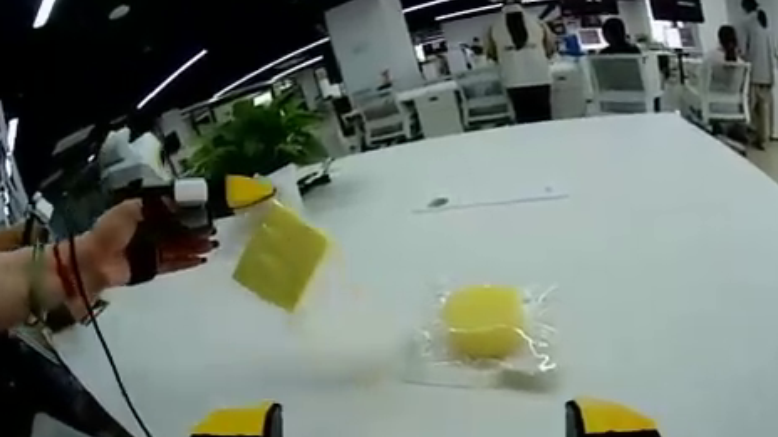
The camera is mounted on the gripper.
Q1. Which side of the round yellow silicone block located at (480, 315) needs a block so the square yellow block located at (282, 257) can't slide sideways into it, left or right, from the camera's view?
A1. left

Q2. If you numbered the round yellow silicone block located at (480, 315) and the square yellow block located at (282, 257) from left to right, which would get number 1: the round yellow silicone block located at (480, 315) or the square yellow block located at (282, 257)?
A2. the square yellow block

